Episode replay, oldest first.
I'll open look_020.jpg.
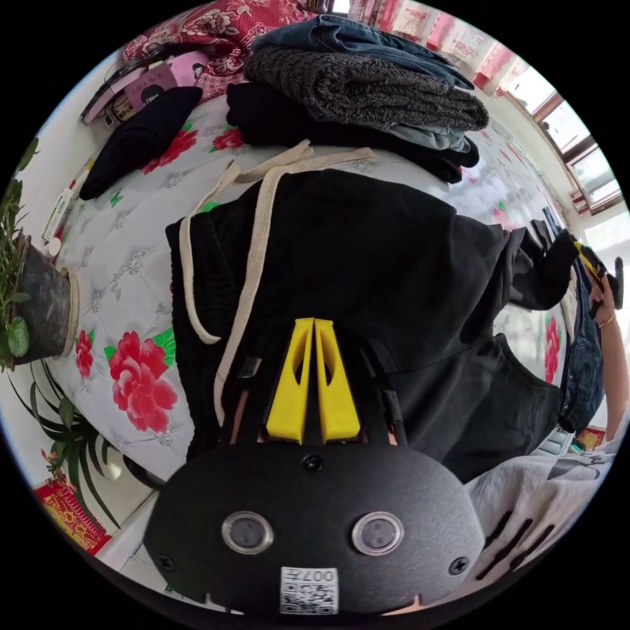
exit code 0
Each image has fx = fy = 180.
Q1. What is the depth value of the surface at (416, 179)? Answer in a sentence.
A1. It's about 0.241 m away.

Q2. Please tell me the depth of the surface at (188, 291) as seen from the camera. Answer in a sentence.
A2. That's 0.153 m.

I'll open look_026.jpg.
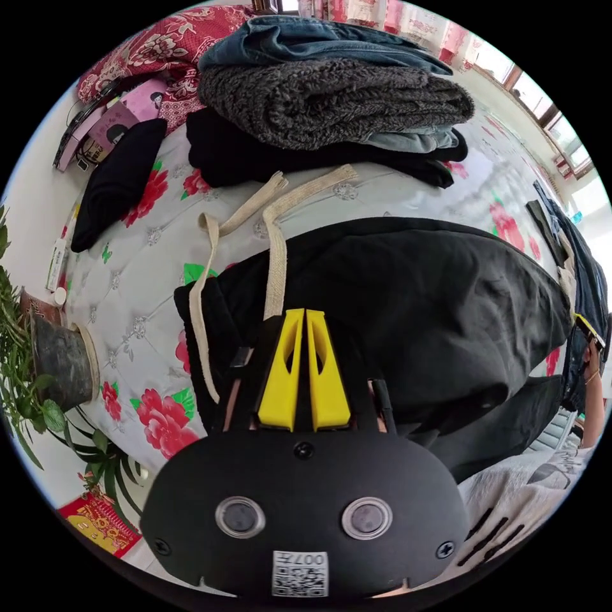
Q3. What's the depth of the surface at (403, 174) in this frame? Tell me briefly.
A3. 0.227 m or so.

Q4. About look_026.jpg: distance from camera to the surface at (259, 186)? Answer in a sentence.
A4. That's 0.225 m.

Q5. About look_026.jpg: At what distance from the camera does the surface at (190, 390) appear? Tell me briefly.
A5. 0.206 m, roughly.

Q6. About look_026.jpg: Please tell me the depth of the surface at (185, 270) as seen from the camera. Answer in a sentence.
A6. I'd estimate 0.216 m.

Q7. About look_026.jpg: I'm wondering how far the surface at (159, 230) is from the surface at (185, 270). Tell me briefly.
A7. Just about 0.111 m.

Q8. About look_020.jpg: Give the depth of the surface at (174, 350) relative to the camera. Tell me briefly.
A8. 0.187 m from the camera.

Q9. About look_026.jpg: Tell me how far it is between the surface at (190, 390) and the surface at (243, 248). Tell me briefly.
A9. About 0.208 m, straight-line.

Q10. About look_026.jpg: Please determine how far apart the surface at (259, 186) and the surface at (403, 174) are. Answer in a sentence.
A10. I get 0.242 m.

